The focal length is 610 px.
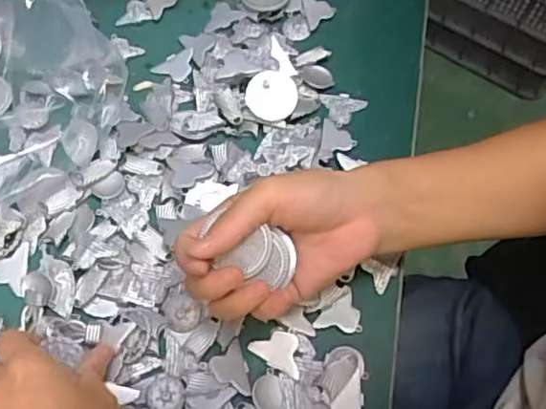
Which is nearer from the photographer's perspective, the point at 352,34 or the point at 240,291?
the point at 240,291

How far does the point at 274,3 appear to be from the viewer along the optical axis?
1.637 ft

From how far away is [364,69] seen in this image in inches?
18.97

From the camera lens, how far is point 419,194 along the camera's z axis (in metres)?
0.37

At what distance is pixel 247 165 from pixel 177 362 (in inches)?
5.63

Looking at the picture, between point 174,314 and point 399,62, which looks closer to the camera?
point 174,314

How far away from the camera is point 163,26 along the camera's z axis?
0.50 m

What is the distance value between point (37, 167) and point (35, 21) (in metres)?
0.12

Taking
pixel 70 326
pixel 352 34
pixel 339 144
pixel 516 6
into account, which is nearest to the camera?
pixel 70 326

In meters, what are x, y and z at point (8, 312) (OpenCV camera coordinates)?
(-0.177, 0.072, 0.399)

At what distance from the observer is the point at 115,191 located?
43.0cm

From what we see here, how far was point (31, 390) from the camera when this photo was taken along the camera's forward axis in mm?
290

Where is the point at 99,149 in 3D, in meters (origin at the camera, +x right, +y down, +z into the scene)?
(-0.125, -0.040, 0.436)

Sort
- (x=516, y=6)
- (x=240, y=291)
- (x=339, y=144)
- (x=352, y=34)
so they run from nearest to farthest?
(x=240, y=291), (x=339, y=144), (x=352, y=34), (x=516, y=6)

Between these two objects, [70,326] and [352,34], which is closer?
[70,326]

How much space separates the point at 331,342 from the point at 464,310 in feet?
0.62

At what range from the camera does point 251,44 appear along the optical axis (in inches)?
19.05

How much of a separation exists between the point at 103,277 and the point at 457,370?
0.991 ft

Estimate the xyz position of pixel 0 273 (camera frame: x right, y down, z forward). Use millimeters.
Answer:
(-185, 47, 405)

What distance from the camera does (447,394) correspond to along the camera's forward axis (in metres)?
0.51

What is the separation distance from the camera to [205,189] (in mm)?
431

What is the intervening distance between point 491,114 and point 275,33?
1.06 meters

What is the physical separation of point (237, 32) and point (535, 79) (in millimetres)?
1008
